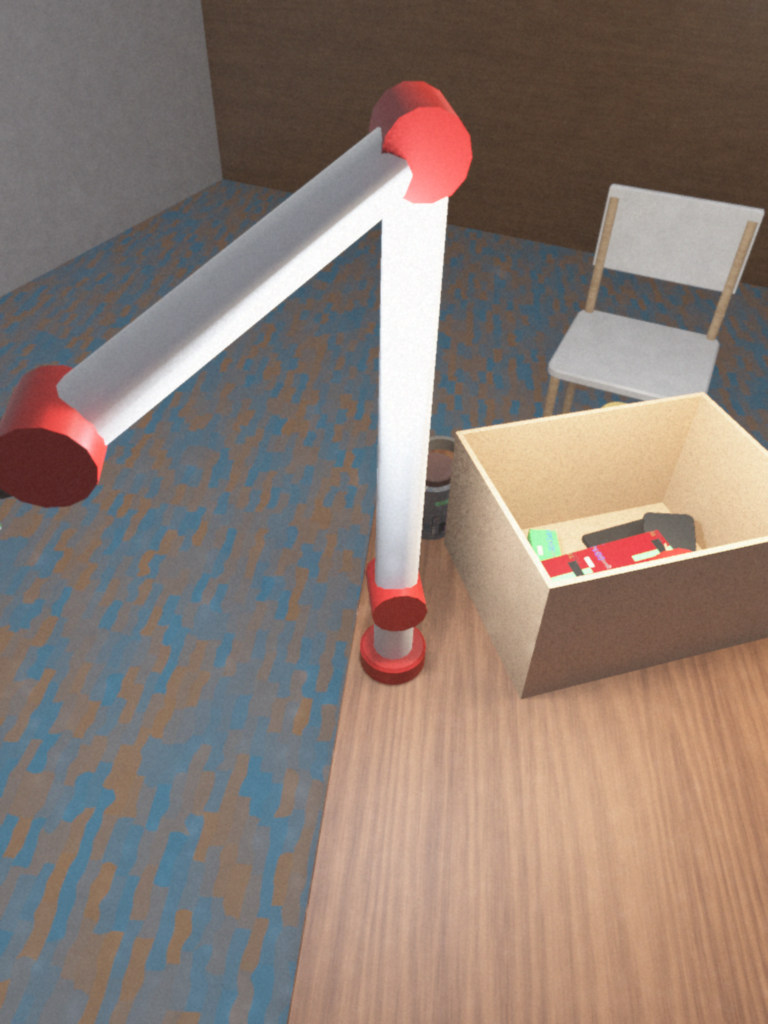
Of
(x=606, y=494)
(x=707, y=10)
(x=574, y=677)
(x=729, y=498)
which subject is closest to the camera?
(x=574, y=677)

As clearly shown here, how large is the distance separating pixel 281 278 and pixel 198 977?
137.6cm

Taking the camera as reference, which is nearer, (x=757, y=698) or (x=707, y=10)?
(x=757, y=698)

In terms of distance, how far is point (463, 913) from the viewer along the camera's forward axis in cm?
77.5

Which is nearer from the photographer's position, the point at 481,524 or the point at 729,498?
the point at 481,524

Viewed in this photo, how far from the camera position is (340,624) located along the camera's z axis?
2.00 metres

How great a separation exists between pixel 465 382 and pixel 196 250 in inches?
68.39

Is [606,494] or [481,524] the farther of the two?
[606,494]

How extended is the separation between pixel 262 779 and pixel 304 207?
56.36 inches

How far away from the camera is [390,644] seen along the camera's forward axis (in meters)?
0.95

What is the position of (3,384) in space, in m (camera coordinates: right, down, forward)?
(-1.456, -0.488, 2.821)

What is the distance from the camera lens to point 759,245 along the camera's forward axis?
11.398ft

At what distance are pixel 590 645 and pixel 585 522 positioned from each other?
33.5 cm

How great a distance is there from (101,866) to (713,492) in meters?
1.39

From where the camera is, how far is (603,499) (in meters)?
1.21

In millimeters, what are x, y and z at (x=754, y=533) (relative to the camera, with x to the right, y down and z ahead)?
(530, 31, 1054)

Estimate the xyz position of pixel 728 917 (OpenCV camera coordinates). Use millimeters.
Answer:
(364, 428, 778)

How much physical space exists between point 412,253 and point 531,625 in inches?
18.84

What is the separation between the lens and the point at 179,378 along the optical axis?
20.31 inches

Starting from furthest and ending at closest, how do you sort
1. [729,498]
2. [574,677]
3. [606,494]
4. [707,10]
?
[707,10] > [606,494] > [729,498] > [574,677]

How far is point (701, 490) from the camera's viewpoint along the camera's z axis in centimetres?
115.2

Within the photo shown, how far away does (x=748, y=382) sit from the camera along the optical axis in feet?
9.66

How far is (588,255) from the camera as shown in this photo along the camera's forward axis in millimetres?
3805
